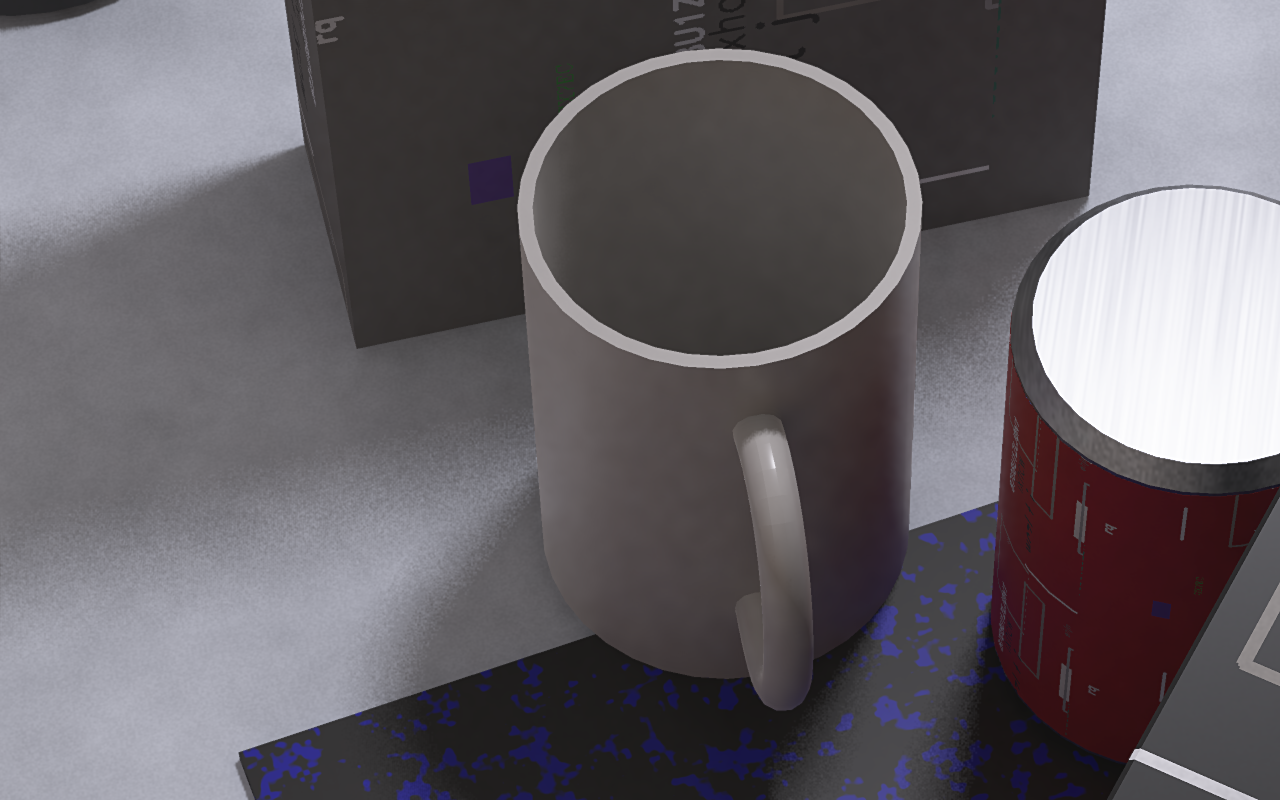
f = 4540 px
Next: the mug located at (x=729, y=447) or the point at (x=57, y=275), which is closer to the camera?
[a] the point at (x=57, y=275)
[b] the mug located at (x=729, y=447)
b
Next: the point at (x=879, y=155) or the point at (x=48, y=106), which is closer to the camera?
[a] the point at (x=48, y=106)
[b] the point at (x=879, y=155)
b
Next: the point at (x=1236, y=171) or the point at (x=1079, y=237), which is closer to the camera?
[a] the point at (x=1079, y=237)
[b] the point at (x=1236, y=171)
a
